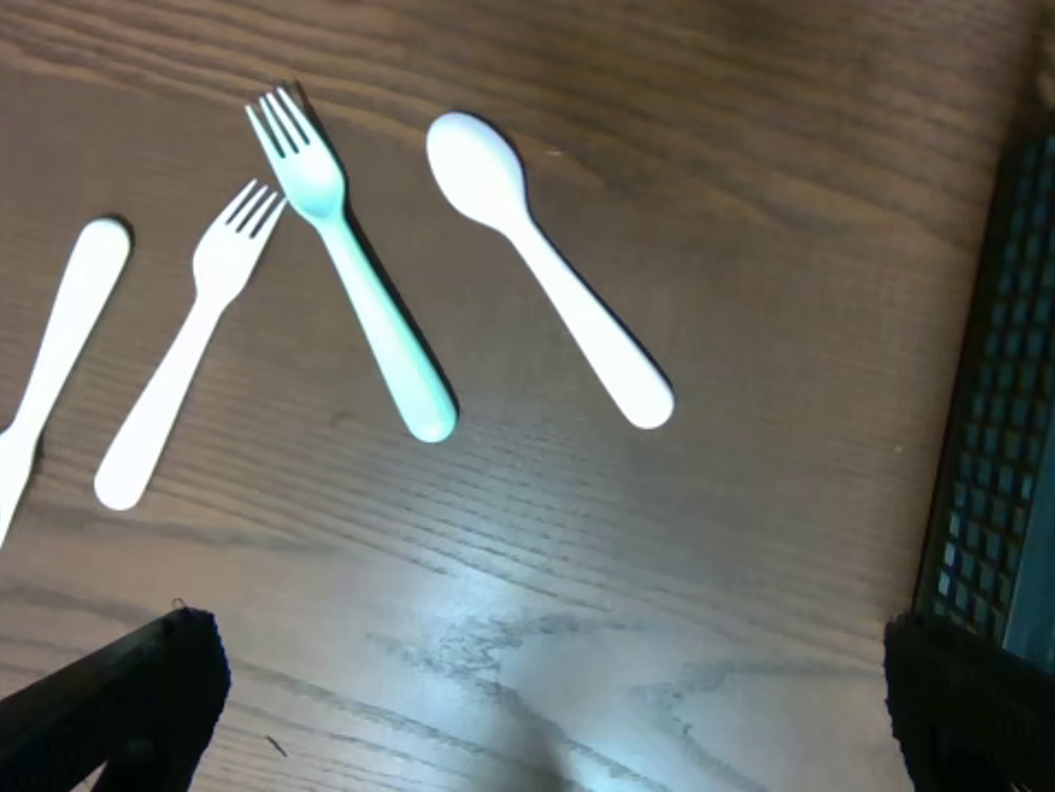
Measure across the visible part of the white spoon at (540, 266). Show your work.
Actual size ≈ 15.8 cm
Edge pixels: (442, 118), (648, 427)
Size in pixels = √((648 - 442)² + (427 - 118)²) = 371 px
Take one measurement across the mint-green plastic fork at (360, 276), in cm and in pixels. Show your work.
Actual size ≈ 16.6 cm
Edge pixels: (269, 93), (442, 439)
Size in pixels = √((442 - 269)² + (439 - 93)²) = 387 px
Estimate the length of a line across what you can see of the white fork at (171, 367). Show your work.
Actual size ≈ 16.0 cm
Edge pixels: (105, 502), (261, 185)
Size in pixels = √((261 - 105)² + (502 - 185)²) = 353 px
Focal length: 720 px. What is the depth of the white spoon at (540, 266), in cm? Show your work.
Distance = focal length × actual size / size in pixels = 720 × 15.8 / 371 = 30.7 cm
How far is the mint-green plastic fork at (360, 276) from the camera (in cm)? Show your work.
Distance = focal length × actual size / size in pixels = 720 × 16.6 / 387 = 30.9 cm
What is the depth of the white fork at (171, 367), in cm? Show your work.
Distance = focal length × actual size / size in pixels = 720 × 16.0 / 353 = 32.6 cm
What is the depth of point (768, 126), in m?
0.30
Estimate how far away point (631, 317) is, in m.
0.31
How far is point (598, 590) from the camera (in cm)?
31.8
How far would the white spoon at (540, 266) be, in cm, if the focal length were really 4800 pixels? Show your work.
Distance = focal length × actual size / size in pixels = 4800 × 15.8 / 371 = 204.4 cm
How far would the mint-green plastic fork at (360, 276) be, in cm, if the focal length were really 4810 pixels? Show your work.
Distance = focal length × actual size / size in pixels = 4810 × 16.6 / 387 = 206.3 cm
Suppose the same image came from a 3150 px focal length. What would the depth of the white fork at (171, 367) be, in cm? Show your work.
Distance = focal length × actual size / size in pixels = 3150 × 16.0 / 353 = 142.8 cm
